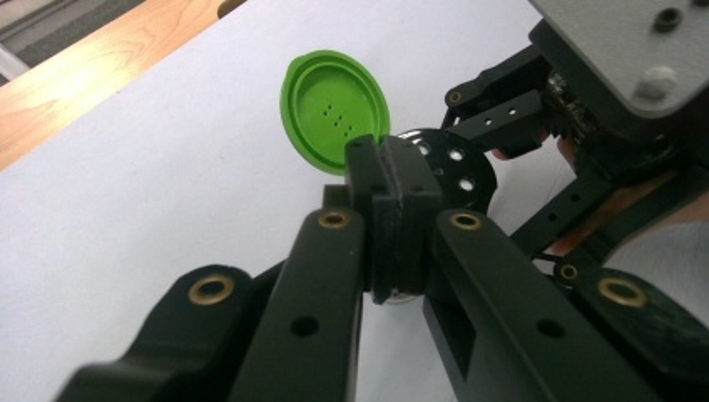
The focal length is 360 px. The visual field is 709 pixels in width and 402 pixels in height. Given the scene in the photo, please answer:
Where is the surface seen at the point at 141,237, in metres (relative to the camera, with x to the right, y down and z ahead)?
(-0.126, 0.022, 0.214)

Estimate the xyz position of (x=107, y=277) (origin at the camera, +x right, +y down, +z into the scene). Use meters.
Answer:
(-0.137, 0.043, 0.201)

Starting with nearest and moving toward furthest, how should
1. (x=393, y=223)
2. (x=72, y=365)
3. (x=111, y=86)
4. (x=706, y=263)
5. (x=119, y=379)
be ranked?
(x=119, y=379), (x=393, y=223), (x=72, y=365), (x=706, y=263), (x=111, y=86)

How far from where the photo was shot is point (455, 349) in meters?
0.08

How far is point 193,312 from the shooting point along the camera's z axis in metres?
0.06

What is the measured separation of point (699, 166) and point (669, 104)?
2.26 inches

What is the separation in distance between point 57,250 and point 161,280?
0.216 feet

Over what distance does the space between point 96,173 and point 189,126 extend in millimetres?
66

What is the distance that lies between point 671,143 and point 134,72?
0.34 meters

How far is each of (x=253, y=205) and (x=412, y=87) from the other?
0.15m

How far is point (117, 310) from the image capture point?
193 mm

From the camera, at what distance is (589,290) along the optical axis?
6.3 cm

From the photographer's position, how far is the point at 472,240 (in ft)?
0.24

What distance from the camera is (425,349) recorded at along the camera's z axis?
0.625 ft

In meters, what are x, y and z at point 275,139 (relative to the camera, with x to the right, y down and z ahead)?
(-0.054, -0.042, 0.253)

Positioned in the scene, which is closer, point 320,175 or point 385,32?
point 320,175

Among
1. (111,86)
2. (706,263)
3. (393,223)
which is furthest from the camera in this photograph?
(111,86)

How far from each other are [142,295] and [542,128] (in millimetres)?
216

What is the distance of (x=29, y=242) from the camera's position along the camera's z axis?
21.0 centimetres

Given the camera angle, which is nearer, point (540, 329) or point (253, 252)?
point (540, 329)

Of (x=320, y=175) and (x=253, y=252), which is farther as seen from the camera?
(x=320, y=175)

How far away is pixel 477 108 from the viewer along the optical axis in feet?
0.53

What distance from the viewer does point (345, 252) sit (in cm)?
7.1
